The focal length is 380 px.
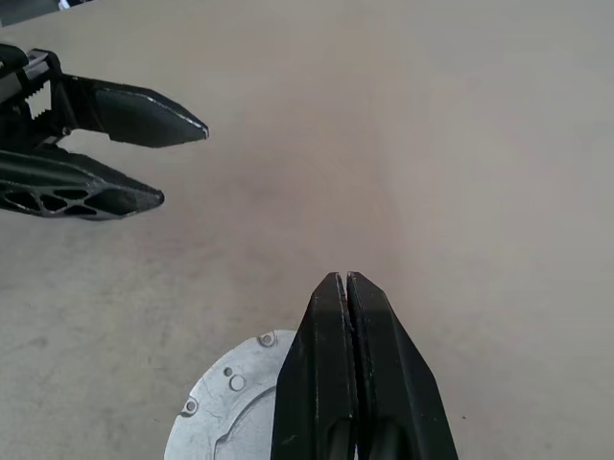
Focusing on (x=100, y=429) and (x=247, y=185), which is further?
(x=247, y=185)

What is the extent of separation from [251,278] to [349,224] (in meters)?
0.07

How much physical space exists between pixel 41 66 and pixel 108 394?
5.94 inches

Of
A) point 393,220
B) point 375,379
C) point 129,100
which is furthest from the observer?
point 393,220

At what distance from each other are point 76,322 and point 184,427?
14.7 centimetres

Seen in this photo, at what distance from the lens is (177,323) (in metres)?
0.20

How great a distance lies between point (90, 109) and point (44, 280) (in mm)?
123

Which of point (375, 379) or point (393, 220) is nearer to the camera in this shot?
point (375, 379)

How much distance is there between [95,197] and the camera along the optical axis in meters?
0.13

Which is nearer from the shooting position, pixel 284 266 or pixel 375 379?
pixel 375 379

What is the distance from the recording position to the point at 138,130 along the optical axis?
17.1 centimetres

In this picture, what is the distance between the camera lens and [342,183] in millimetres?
247

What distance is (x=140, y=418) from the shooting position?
0.17 metres

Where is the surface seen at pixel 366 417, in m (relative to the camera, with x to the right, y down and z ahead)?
(0.010, 0.032, 0.062)

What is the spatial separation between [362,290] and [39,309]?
0.21m

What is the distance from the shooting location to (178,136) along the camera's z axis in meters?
0.17

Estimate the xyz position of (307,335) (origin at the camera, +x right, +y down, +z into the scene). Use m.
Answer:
(0.001, 0.022, 0.076)

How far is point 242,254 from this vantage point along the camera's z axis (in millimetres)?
223

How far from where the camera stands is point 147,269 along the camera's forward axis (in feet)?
0.73

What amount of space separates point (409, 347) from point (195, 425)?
0.06m

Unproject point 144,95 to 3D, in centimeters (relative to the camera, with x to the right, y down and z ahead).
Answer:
(-6.9, -5.6, 16.1)

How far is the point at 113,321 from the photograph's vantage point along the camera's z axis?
204 mm

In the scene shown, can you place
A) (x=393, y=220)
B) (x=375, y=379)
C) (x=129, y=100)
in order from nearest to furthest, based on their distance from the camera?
(x=375, y=379) → (x=129, y=100) → (x=393, y=220)
